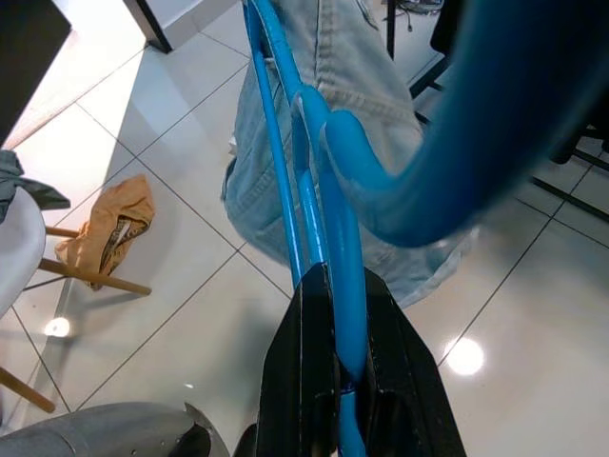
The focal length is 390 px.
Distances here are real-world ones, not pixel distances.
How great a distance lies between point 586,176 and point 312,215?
1.042 metres

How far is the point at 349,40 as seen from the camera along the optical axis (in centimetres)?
18.4

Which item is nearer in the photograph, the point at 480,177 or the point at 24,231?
the point at 480,177

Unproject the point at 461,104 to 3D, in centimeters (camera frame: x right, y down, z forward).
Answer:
(2.0, -1.5, 4.8)

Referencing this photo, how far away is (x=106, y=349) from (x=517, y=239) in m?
1.049

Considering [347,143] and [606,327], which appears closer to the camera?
[347,143]

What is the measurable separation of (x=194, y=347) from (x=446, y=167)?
0.977 m

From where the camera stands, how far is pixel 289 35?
0.179m

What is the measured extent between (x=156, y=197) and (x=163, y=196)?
0.073ft

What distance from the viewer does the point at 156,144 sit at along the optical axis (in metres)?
1.259

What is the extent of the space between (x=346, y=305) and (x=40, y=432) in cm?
40.9

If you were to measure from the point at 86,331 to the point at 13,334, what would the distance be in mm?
229

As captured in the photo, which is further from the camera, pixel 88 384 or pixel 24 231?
pixel 88 384

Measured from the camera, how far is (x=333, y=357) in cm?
6.9

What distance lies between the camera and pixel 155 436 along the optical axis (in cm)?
44.8

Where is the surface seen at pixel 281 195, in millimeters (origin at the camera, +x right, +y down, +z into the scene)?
(-10, -12, 163)

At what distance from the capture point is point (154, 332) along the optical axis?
0.973m

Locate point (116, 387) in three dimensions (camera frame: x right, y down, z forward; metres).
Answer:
(-0.457, 0.399, 0.929)

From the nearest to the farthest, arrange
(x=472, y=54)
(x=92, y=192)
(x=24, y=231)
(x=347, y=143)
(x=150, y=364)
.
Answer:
(x=472, y=54) → (x=347, y=143) → (x=24, y=231) → (x=150, y=364) → (x=92, y=192)

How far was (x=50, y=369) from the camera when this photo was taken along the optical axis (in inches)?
38.93

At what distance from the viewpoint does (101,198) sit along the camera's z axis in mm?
1186

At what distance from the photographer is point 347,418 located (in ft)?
0.235

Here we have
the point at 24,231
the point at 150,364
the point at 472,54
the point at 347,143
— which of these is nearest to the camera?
the point at 472,54
